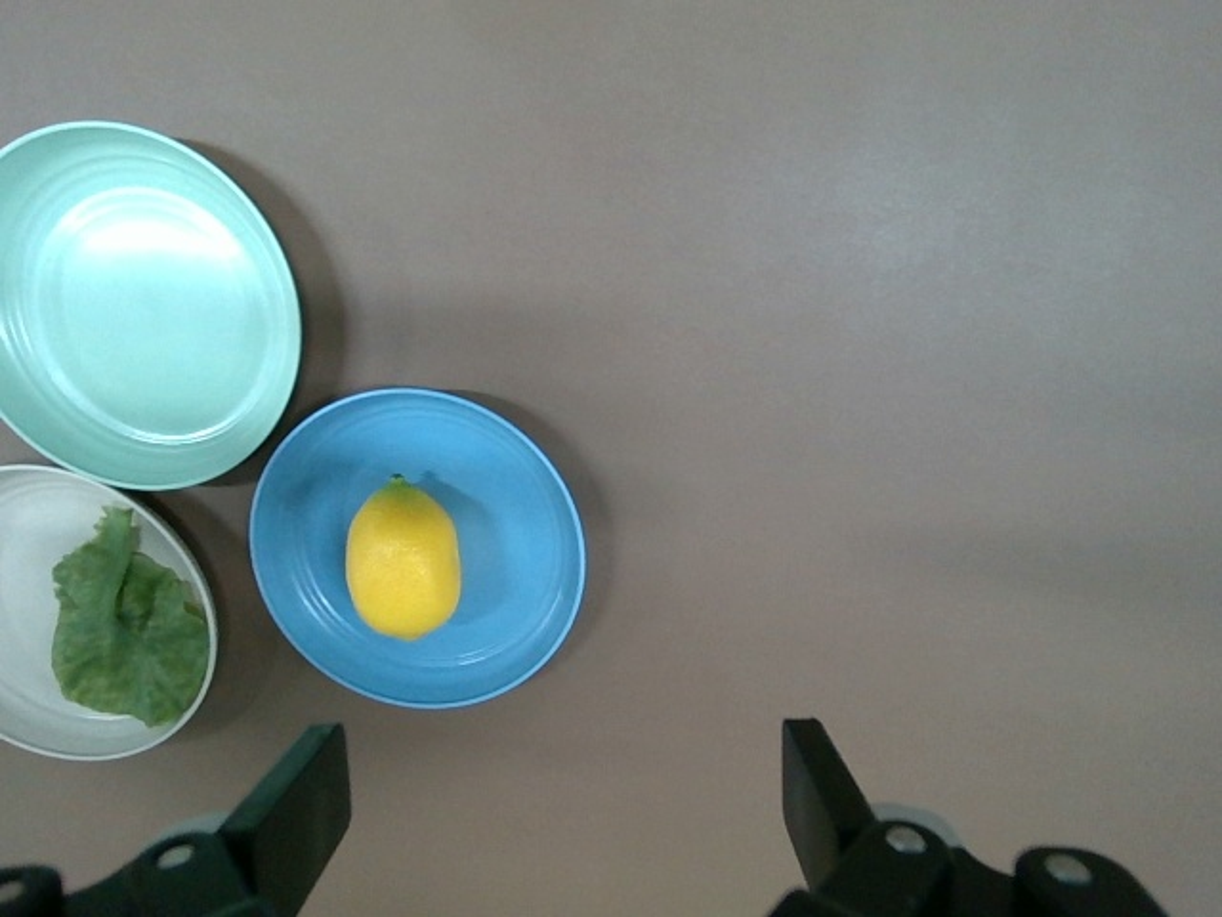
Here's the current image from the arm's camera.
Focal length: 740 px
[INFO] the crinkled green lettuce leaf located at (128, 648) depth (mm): 467
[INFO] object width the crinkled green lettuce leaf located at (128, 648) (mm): 94
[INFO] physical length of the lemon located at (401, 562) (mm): 87
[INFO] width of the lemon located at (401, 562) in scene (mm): 59
